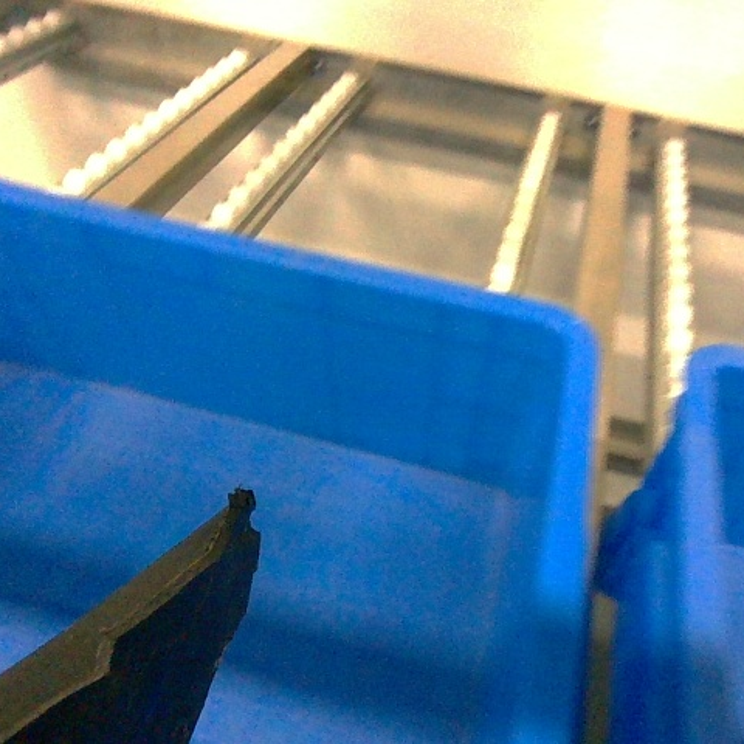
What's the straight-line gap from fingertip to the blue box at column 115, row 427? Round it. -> Approx. 0.41 m.
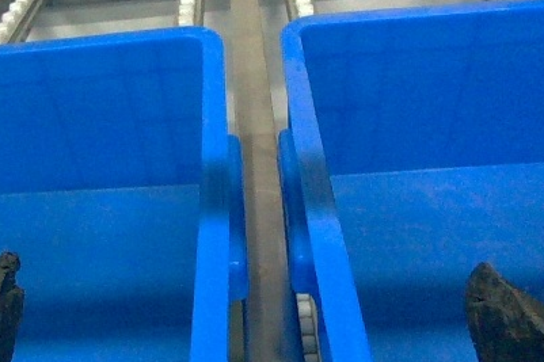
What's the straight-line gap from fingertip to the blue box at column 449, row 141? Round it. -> Approx. 0.43 m.
